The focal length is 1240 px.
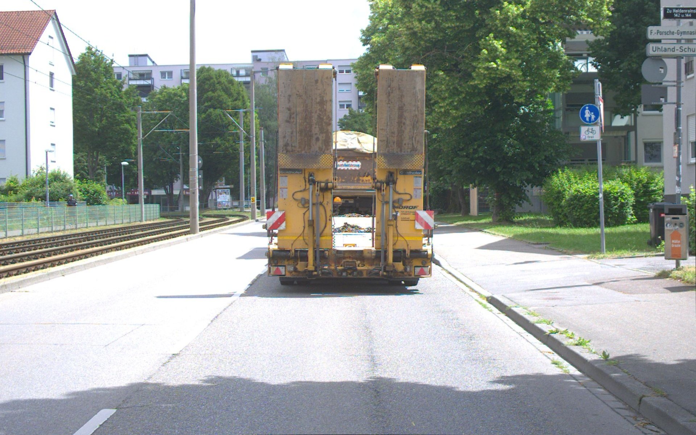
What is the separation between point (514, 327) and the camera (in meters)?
14.4

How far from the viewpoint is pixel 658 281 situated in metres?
19.1

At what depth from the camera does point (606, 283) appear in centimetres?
1941

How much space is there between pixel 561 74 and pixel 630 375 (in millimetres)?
38729

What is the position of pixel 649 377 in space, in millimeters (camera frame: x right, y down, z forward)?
(2376, 1277, 9726)

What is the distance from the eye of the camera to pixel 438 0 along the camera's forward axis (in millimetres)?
50062

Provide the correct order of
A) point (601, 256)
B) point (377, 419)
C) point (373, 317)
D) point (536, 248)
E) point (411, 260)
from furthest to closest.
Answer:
1. point (536, 248)
2. point (601, 256)
3. point (411, 260)
4. point (373, 317)
5. point (377, 419)

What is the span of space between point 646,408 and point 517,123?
1669 inches

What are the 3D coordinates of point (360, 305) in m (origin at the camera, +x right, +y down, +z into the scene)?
(0.21, 1.29, 17.51)

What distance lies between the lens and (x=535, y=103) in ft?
179

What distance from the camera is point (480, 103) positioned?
49.5m

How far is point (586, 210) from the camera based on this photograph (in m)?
43.7

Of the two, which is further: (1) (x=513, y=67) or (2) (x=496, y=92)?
(2) (x=496, y=92)

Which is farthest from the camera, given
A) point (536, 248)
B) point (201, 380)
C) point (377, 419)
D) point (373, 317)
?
point (536, 248)

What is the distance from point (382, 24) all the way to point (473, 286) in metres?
55.7

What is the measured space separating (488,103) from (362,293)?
32.9 metres

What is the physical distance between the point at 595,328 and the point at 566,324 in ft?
1.79

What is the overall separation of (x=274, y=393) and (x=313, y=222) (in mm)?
8989

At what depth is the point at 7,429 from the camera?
8.10 m

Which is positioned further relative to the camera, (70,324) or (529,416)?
(70,324)

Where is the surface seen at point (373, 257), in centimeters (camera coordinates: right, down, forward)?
(42, 66, 1862)

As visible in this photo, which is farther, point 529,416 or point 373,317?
point 373,317

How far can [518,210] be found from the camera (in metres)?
51.8
